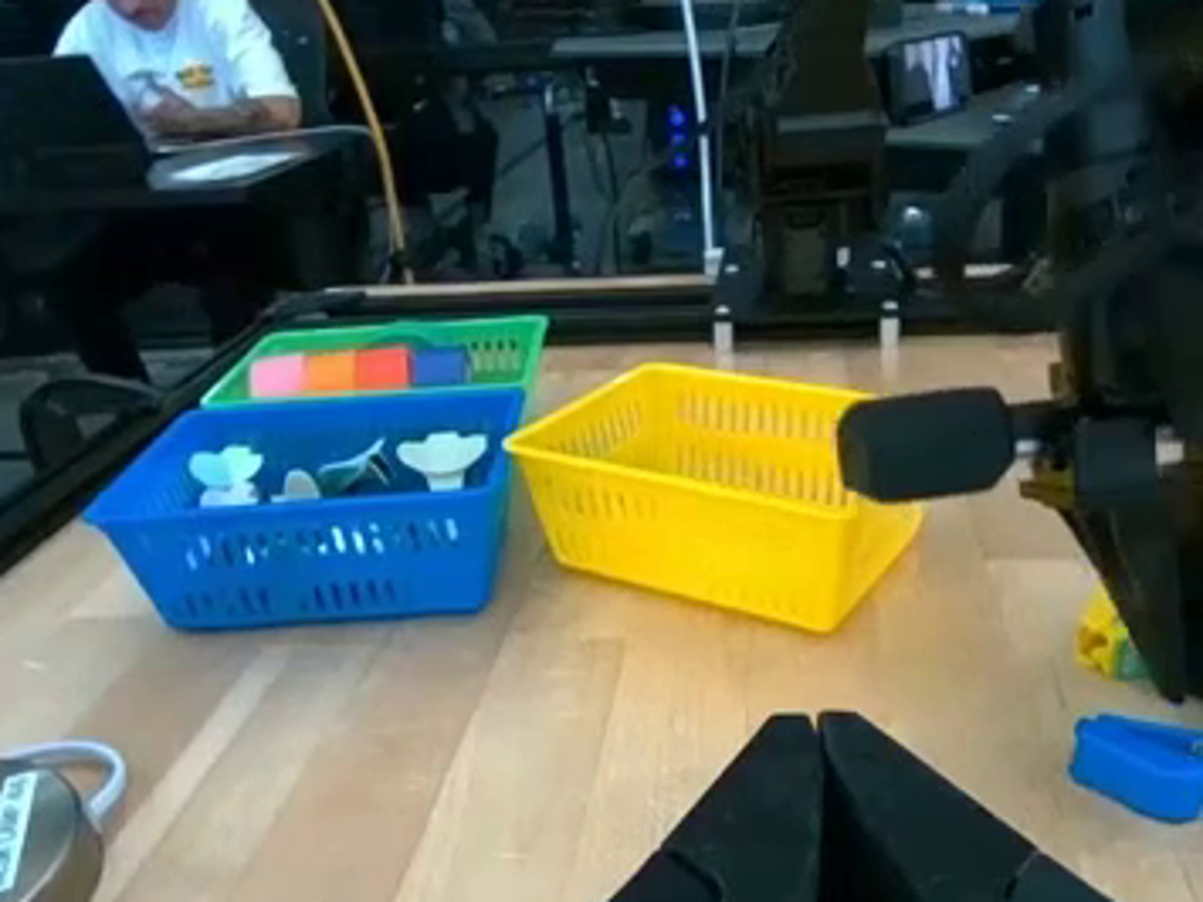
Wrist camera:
After a pan to centre the blue basket at (x=381, y=554) that goes twice as far as needed, on which side of centre does the blue basket at (x=381, y=554) end up, right or left?
1) right
2) left
1)
Suppose the robot wants the blue basket at (x=381, y=554) to leave its view as fast as possible. Should it rotate the camera left or right?
1) left
2) right
2)
